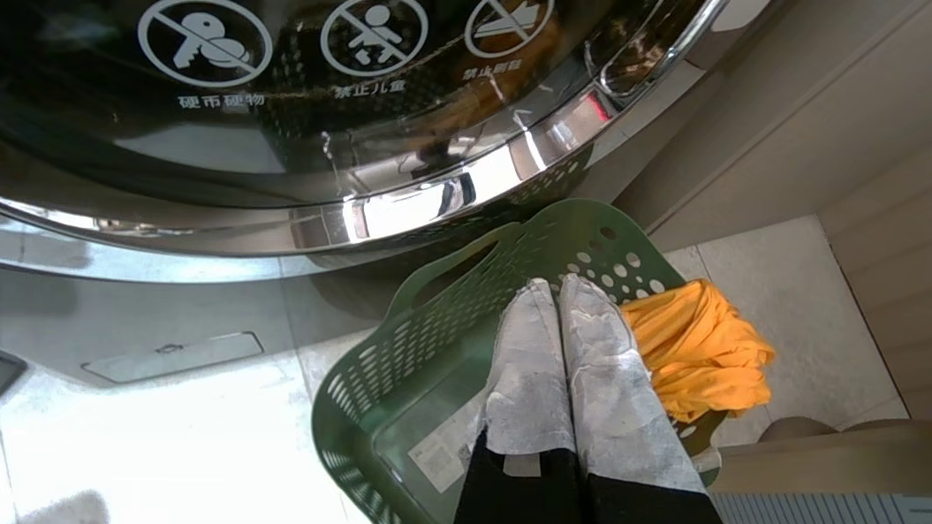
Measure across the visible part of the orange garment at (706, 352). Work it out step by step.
Physical size ≈ 13.6 cm
Endpoints: (680, 288), (733, 416)
Size in the image = √((733 − 680)² + (416 − 288)²) = 139 px
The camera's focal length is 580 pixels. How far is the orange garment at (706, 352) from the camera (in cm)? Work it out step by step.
Distance from the camera = focal length × physical size / size in the image = 580 × 13.6 / 139 = 56.7 cm
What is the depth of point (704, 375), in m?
0.573
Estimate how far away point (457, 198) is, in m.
0.449
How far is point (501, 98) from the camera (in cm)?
38.0
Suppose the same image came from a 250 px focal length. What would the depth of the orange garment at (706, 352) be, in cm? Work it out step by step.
Distance from the camera = focal length × physical size / size in the image = 250 × 13.6 / 139 = 24.5 cm
